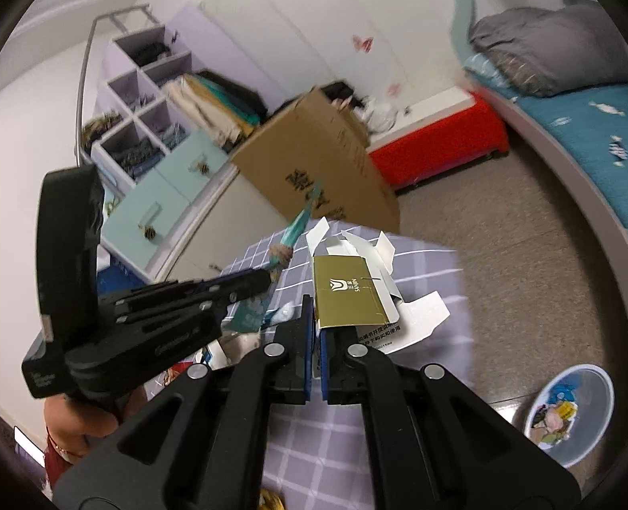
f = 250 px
Operator: Quick check: how far is pixel (144, 338) from pixel (486, 121), in centimetres?
Robot: 142.3 cm
Operator: Tell me the distance from the camera to pixel (379, 387). Report lengths in centimetres.
Robot: 6.3 cm
Operator: Of the two, pixel (144, 338) and pixel (382, 104), which one is farther back?
Robot: pixel (382, 104)
Operator: Pixel (248, 100) and pixel (379, 387): distance, in centimetres?
Robot: 144.6 cm
